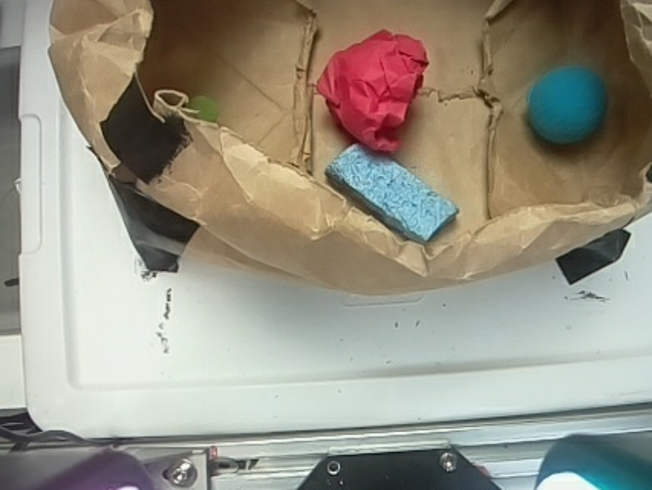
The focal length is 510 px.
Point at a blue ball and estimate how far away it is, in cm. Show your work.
Pixel: (565, 101)
Endpoints: (528, 104), (605, 104)
Span in the image = 605 - 528 = 77 px
Actual span: about 3.8 cm
Distance from the camera = focal length * actual span / span in the image = 510 * 3.8 / 77 = 25.2 cm
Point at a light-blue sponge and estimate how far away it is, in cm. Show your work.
Pixel: (392, 193)
Endpoints: (339, 155), (439, 229)
Span in the image = sqrt((439 - 339)^2 + (229 - 155)^2) = 124 px
Actual span: about 6.6 cm
Distance from the camera = focal length * actual span / span in the image = 510 * 6.6 / 124 = 27.1 cm
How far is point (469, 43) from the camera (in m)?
0.290
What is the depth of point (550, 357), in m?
0.281
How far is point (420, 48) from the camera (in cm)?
24.8
